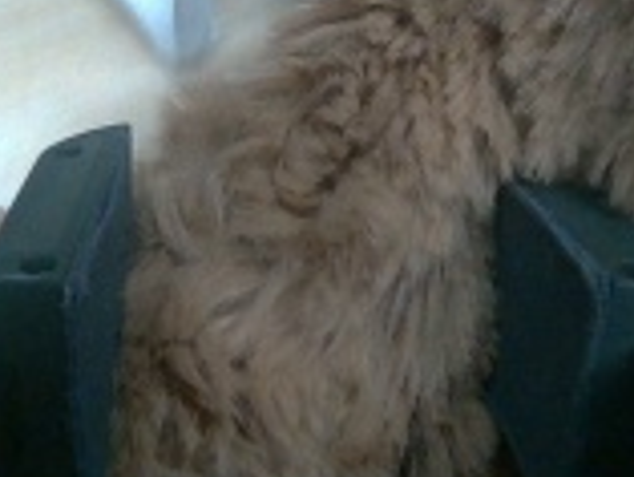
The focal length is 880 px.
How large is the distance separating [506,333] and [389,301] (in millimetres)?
13

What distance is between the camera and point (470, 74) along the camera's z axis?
9.5 centimetres

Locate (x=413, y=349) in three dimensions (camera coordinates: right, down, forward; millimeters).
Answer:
(10, 12, 98)

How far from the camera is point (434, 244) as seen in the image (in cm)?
9.7

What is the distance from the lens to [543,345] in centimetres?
8.8

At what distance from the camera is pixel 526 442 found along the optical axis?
92 mm

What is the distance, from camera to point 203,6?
174 mm

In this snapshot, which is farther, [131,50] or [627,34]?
[131,50]

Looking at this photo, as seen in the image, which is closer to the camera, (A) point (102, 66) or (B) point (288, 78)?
(B) point (288, 78)

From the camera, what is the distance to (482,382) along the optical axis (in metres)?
0.101

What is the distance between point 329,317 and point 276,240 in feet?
0.033

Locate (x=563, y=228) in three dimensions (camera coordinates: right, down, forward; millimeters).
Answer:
(23, -1, 86)

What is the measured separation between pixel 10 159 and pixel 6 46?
27mm

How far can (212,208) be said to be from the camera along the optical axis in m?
0.099

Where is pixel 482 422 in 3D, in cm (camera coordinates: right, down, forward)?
(1.8, 2.0, 10.1)

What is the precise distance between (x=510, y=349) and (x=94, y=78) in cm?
11.5

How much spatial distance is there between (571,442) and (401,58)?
0.138 ft

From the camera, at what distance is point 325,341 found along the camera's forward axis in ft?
0.317

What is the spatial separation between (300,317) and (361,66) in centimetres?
2.8

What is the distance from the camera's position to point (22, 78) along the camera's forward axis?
177 millimetres

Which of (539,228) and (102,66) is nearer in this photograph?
(539,228)
